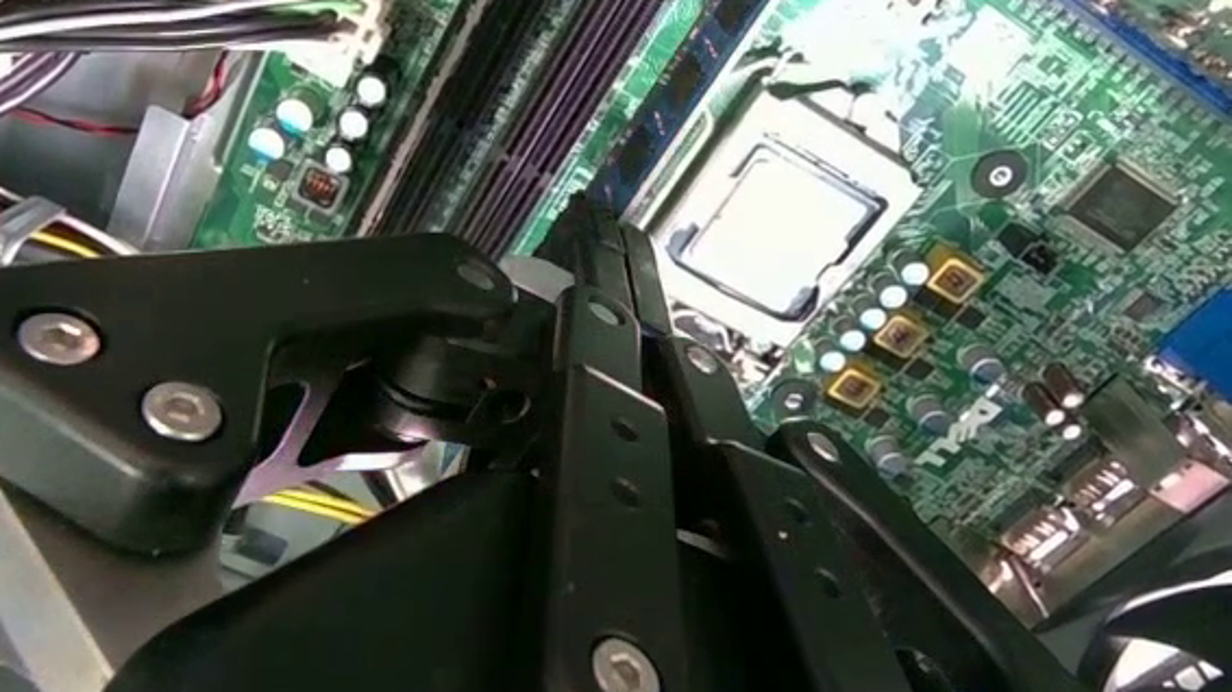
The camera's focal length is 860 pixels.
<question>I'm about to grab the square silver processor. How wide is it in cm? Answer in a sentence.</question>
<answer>I'd put it at 5.5 cm.</answer>
